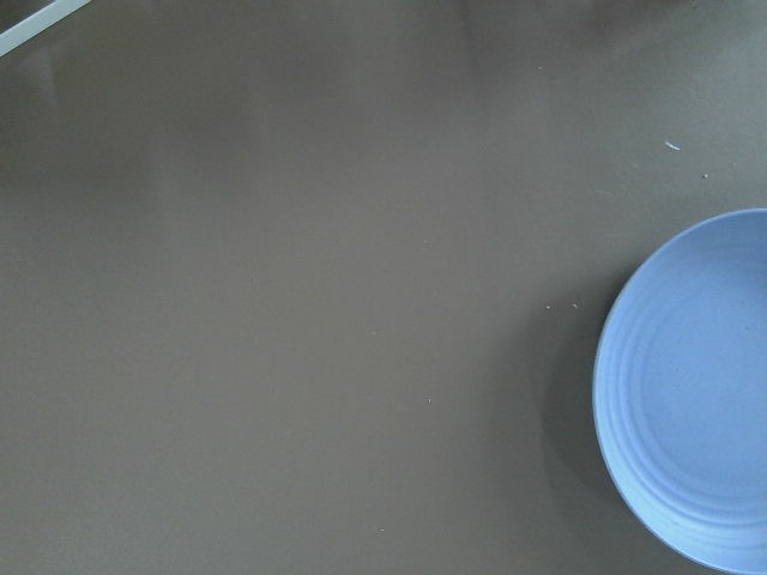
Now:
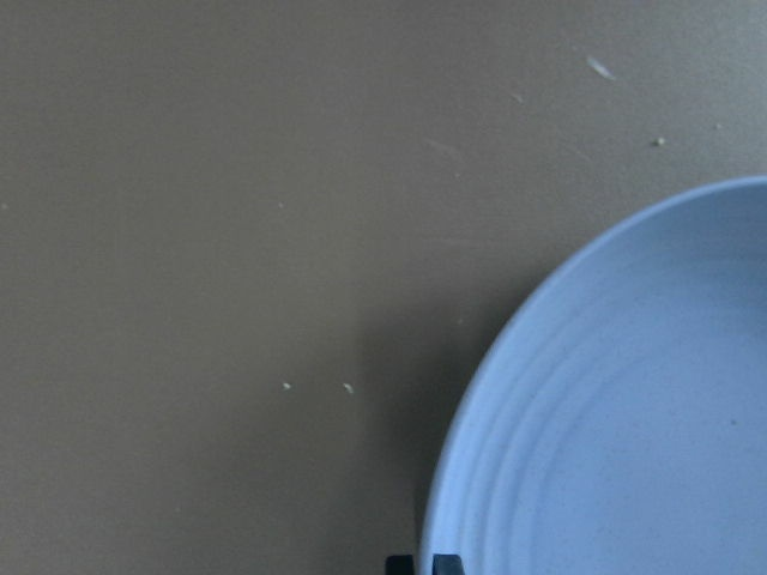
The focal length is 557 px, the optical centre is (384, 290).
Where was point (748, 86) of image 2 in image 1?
[747, 141]
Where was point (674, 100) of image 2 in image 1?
[710, 154]
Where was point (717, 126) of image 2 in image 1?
[733, 163]
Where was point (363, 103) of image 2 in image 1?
[565, 179]
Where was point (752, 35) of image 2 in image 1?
[745, 116]
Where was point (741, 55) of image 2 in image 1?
[741, 127]
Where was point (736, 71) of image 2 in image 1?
[739, 135]
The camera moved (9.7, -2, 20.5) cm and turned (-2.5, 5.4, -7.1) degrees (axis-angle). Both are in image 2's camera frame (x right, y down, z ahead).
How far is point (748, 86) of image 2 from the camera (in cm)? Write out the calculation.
Match in image 1: (747, 141)
Lens distortion: small
With the camera's turn undone = (747, 141) rotated by (2.5, -5.4, 7.1) degrees = (696, 165)
Shift in y = 165 - 86 = 79 px
Pixels from centre = 165 - 290 = -125 px
Depth = (focal length * move down - pixels from centre * move ahead) / shift = (557 * (-2) - (-125) * 20.5) / 79 = (-1114 - (-2562.5)) / 79 = 1448.5 / 79 = 18.3 cm
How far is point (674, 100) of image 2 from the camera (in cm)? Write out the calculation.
Match in image 1: (710, 154)
Lens distortion: small
With the camera's turn undone = (710, 154) rotated by (2.5, -5.4, 7.1) degrees = (661, 172)
Shift in y = 172 - 100 = 72 px
Pixels from centre = 172 - 290 = -118 px
Depth = (focal length * move down - pixels from centre * move ahead) / shift = (557 * (-2) - (-118) * 20.5) / 72 = (-1114 - (-2419)) / 72 = 1305 / 72 = 18.1 cm
